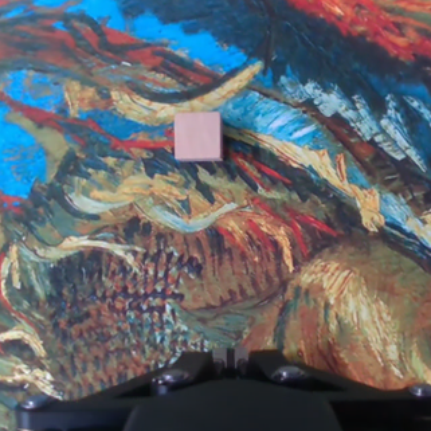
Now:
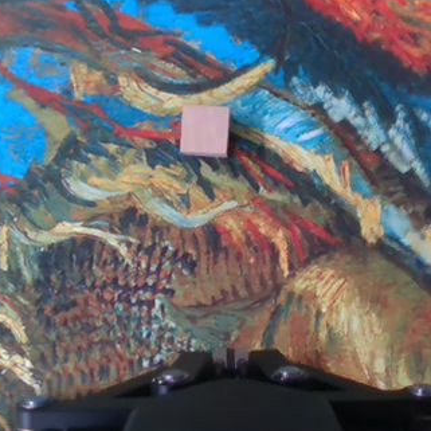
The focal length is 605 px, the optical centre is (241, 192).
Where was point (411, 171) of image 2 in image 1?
[407, 158]
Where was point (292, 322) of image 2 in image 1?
[301, 316]
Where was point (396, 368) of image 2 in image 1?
[410, 353]
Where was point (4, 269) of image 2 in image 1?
[17, 287]
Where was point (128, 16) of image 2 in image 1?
[115, 31]
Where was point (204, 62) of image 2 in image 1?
[193, 69]
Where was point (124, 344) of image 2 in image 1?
[139, 350]
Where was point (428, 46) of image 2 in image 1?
[414, 34]
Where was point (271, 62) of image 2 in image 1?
[259, 64]
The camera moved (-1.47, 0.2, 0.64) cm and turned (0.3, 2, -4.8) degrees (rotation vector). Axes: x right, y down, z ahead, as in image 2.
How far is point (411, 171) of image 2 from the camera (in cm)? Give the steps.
In image 1: (407, 158)
Lens distortion: small
Without the rotation = (407, 158) rotated by (-0.3, -2, 4.8) degrees = (387, 174)
Parallax in x = 387 − 411 = -24 px
Pixels from centre = 387 − 241 = 146 px
Depth = (focal length × move right − pixels from centre × move ahead) / parallax = (605 × (-1.47) − 146 × 0.64) / (-24) = (-889.35 − 93.44) / (-24) = -982.79 / (-24) = 40.9 cm
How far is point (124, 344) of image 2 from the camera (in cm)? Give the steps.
In image 1: (139, 350)
Lens distortion: small
Without the rotation = (139, 350) rotated by (-0.3, -2, 4.8) degrees = (104, 344)
Parallax in x = 104 − 124 = -20 px
Pixels from centre = 104 − 241 = -137 px
Depth = (focal length × move right − pixels from centre × move ahead) / parallax = (605 × (-1.47) − (-137) × 0.64) / (-20) = (-889.35 − (-87.68)) / (-20) = -801.67 / (-20) = 40.1 cm
